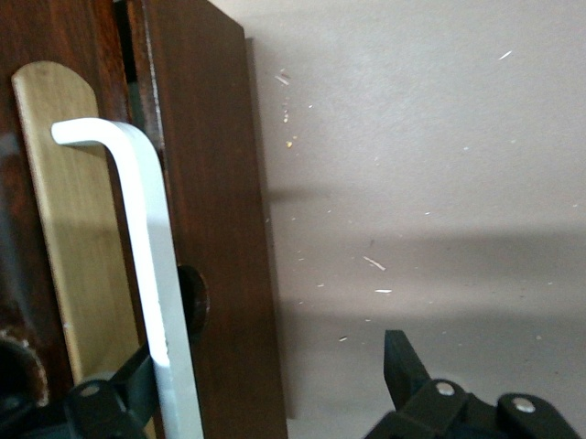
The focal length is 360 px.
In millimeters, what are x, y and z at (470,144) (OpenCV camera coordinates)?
(108, -49, 219)

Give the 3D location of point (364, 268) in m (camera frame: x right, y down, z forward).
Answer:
(0.049, 0.032, 0.253)

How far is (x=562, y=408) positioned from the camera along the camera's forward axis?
0.226 meters

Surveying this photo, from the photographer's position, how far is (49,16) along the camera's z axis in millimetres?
126

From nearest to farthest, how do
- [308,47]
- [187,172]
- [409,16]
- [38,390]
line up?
[38,390] < [187,172] < [409,16] < [308,47]

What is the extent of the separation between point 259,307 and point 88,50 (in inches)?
6.85

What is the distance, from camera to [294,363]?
284 mm

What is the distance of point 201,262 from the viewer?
178 millimetres

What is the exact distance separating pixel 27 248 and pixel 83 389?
4.9 cm

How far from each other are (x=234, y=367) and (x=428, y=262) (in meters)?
0.141

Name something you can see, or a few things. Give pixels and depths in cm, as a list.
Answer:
- handle (157, 275): 12.2 cm

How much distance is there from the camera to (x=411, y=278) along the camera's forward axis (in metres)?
0.244

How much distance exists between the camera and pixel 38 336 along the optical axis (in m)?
0.116

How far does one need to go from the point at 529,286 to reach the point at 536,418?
15.7 centimetres

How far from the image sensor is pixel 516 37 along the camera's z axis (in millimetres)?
203

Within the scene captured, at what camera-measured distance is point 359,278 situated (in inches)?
10.05

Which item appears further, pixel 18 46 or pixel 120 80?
pixel 120 80

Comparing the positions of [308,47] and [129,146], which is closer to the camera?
[129,146]
